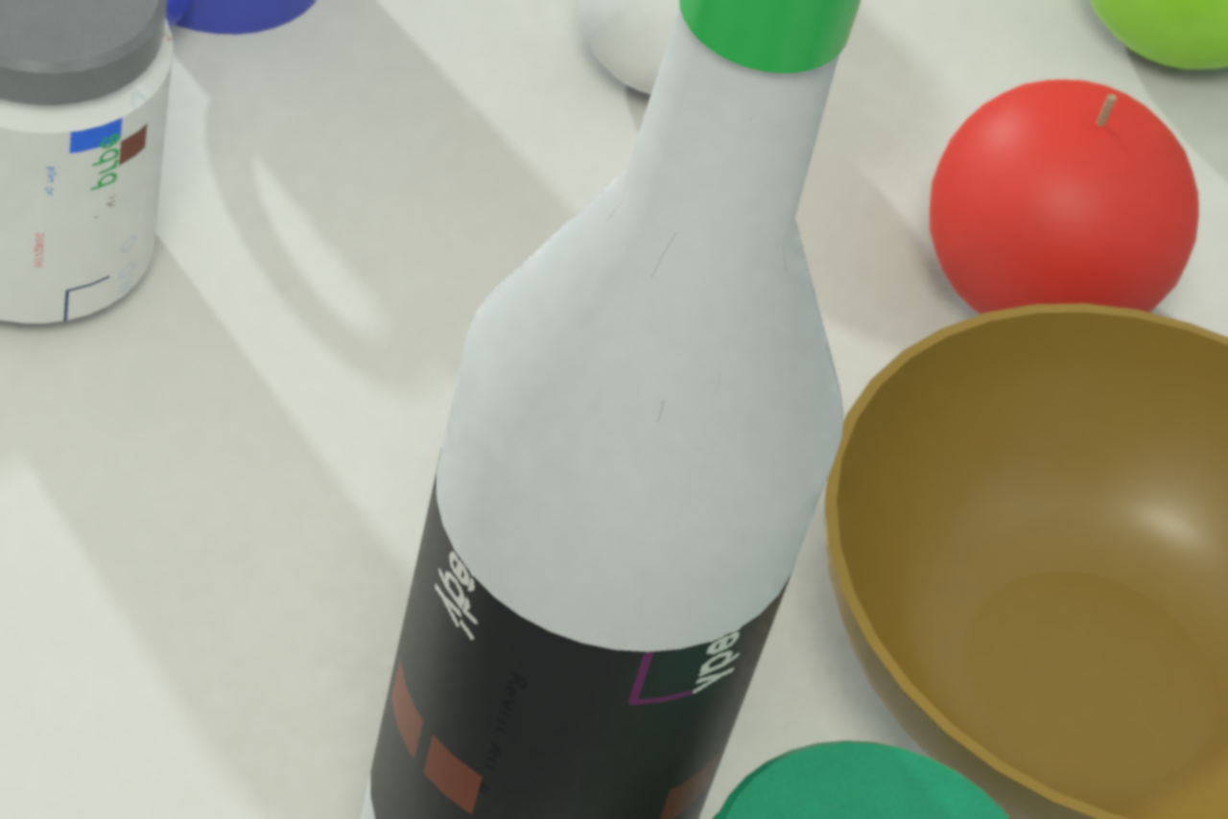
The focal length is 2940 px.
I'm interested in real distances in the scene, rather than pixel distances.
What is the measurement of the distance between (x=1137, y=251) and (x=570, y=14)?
206mm

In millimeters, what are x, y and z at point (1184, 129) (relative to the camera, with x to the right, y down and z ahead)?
(182, -89, 940)

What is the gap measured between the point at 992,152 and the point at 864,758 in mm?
260

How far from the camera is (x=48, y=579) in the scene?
74.6cm

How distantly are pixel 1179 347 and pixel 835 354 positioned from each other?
101mm

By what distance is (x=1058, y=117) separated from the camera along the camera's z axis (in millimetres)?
825

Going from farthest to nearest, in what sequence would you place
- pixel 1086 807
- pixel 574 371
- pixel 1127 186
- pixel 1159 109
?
pixel 1159 109
pixel 1127 186
pixel 1086 807
pixel 574 371

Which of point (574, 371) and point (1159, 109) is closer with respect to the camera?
point (574, 371)

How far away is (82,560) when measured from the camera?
75.2 centimetres

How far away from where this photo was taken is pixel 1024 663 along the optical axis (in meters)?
0.781

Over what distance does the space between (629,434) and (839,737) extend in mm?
239

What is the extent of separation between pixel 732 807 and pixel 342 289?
273 millimetres

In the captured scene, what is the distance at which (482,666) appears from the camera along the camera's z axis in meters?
0.595

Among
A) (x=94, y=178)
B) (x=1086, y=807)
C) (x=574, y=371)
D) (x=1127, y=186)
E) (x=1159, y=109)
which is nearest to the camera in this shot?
(x=574, y=371)

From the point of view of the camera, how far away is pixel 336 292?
2.714 ft

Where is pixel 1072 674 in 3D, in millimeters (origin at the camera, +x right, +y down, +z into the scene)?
(122, 71, 782)

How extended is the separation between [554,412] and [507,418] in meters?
0.012

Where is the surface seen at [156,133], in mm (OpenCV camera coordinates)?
(-120, -72, 770)

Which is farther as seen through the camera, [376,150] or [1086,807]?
[376,150]

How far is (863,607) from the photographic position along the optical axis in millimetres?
758

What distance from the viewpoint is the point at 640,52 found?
34.29 inches

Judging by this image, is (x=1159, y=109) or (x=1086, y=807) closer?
(x=1086, y=807)

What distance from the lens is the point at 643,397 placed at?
1.763ft
